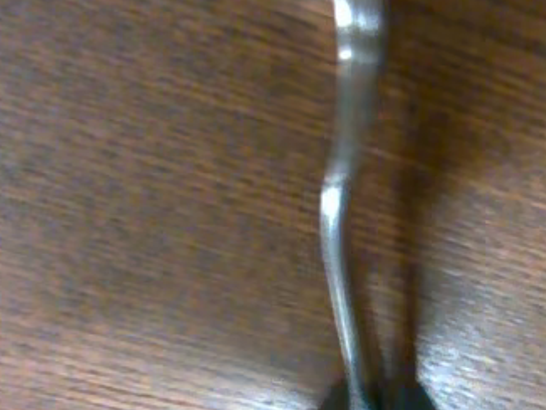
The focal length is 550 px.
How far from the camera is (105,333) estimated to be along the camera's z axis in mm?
94

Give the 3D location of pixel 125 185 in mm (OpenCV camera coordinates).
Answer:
(-22, -3, 87)

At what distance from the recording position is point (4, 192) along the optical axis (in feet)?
0.291

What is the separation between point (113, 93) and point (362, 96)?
0.036m

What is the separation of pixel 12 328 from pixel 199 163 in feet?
0.134

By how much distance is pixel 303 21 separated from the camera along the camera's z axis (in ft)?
0.255

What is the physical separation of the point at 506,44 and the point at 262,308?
56mm

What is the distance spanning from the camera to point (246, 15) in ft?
0.257

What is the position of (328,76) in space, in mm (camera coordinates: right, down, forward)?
(8, -19, 80)

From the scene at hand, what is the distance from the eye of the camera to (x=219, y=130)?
0.273 ft

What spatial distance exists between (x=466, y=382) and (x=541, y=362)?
1.4 cm

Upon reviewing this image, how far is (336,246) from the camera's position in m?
0.087

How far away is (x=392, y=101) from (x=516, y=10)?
0.022 m

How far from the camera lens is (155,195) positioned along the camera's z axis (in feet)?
0.285

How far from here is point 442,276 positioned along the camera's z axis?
0.287 ft

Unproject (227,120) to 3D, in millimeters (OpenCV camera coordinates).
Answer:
(-6, -12, 83)

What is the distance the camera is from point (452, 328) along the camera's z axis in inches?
3.54

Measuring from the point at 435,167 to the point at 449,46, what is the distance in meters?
0.018
